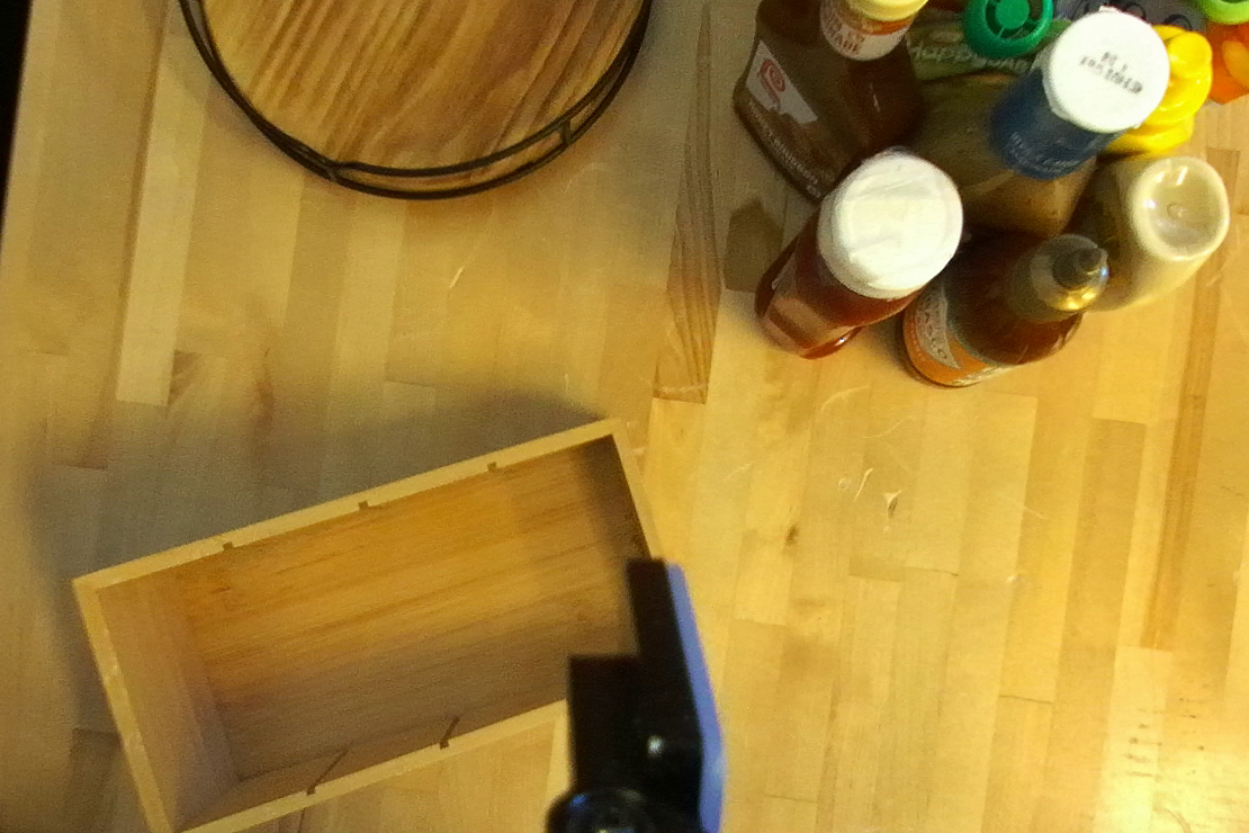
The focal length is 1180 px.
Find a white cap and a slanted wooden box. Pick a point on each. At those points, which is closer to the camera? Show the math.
White cap: at (891, 209), depth ≈ 46.5 cm
Slanted wooden box: at (329, 644), depth ≈ 61.4 cm
Compare the depths: 46.5 < 61.4
Answer: white cap
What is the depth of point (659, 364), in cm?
61.6
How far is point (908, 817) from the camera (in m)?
0.611
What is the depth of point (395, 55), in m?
0.598
